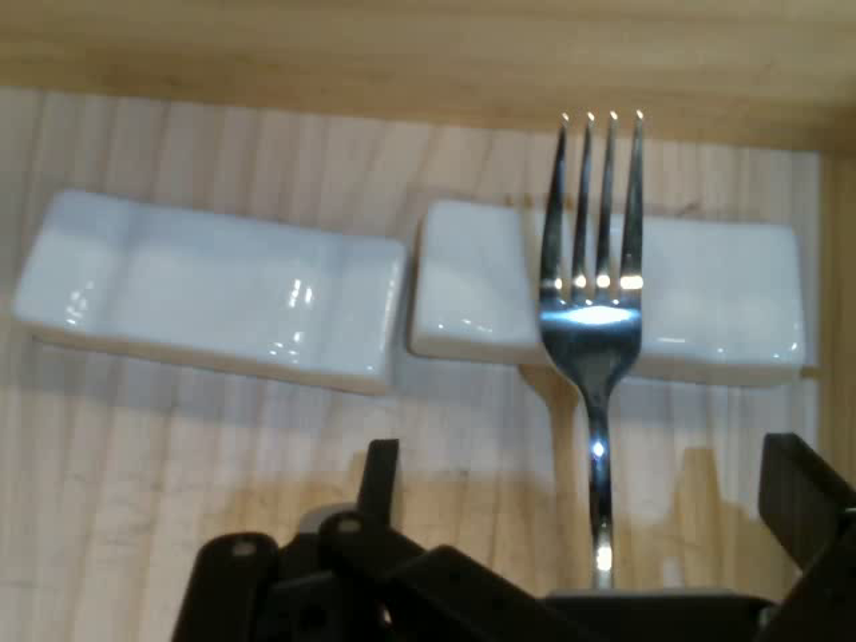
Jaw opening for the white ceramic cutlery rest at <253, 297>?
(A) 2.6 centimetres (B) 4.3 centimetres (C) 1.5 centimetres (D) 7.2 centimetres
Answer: B
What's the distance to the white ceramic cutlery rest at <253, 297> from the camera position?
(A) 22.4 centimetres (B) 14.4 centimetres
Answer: A
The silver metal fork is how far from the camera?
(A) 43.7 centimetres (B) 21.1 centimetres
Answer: B
